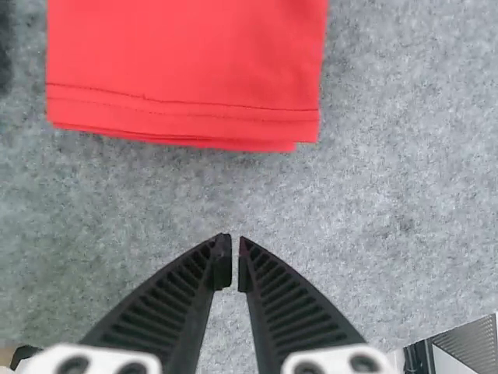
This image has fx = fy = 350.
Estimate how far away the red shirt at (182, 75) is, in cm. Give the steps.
Actual size ~ 13.9 cm
Opposite edges: (46, 75), (319, 75)
Apparent size = 319 - 46 = 273 px
Depth = focal length * actual size / apparent size = 350 * 13.9 / 273 = 17.8 cm
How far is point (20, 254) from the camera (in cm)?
19.6
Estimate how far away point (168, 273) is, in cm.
10.7
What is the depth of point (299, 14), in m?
0.191
